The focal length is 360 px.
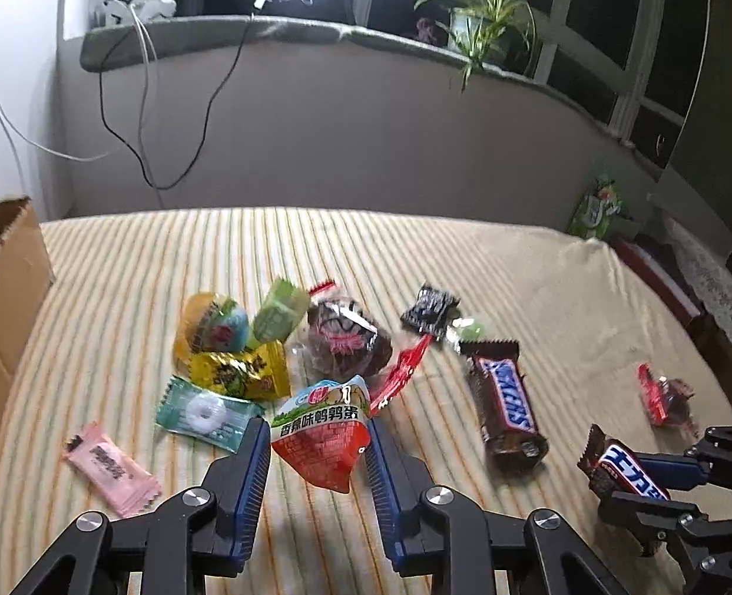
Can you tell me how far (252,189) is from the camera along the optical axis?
0.60m

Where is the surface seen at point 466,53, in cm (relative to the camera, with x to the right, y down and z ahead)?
(18.3, -41.5, 49.9)

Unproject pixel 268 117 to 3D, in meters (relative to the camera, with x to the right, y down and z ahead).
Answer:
(-0.150, -0.301, 0.531)

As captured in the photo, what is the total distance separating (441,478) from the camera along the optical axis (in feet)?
0.49

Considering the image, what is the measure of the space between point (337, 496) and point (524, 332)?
0.600 ft

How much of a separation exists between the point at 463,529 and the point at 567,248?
41.6cm

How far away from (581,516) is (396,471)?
0.14 meters

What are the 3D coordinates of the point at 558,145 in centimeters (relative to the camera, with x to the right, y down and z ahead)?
(46.8, -36.8, 72.6)

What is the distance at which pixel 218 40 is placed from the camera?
1.378 feet

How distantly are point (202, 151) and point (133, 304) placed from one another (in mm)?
447

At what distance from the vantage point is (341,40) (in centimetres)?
48.0

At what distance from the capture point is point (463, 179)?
0.72m

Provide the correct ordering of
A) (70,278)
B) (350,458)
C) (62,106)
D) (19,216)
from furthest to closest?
(62,106) > (70,278) > (19,216) > (350,458)

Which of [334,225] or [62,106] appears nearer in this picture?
[334,225]

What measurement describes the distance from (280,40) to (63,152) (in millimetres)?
408

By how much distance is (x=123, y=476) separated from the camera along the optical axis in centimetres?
10.8

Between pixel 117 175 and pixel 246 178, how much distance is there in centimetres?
23.3

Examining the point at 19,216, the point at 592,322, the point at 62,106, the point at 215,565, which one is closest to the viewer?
the point at 215,565

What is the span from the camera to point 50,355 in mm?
139

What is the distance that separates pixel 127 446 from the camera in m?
0.12

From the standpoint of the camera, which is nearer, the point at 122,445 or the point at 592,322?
the point at 122,445

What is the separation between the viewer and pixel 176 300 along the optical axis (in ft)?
0.64
